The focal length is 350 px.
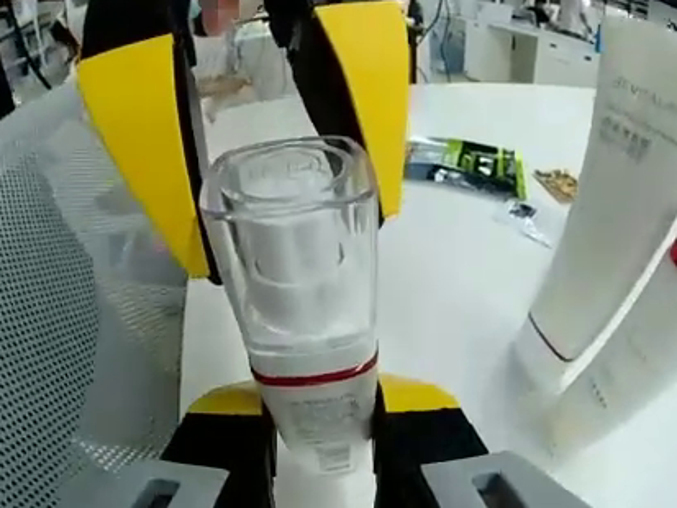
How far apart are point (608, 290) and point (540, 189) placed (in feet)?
0.83

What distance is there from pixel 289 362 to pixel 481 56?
3860 mm

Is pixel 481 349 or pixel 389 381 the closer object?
pixel 389 381

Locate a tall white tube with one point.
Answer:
[633, 146]

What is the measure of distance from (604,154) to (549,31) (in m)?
3.73

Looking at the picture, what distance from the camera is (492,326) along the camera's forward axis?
8.10 inches

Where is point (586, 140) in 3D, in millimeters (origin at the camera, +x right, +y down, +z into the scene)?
(405, -175, 435)

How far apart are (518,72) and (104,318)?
3.97 m

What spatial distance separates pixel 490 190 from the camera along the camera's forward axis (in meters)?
0.32

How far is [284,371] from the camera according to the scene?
6.6cm

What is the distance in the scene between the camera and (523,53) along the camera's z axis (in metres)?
2.75

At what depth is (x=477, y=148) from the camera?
0.39m

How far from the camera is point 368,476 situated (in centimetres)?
14.3

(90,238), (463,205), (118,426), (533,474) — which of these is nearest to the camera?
(533,474)

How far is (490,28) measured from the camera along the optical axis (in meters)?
2.75

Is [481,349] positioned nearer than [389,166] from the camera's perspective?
No

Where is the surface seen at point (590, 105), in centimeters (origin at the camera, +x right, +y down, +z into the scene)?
(59.7, -33.0, 59.5)

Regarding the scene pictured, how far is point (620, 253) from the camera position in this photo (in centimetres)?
10.4
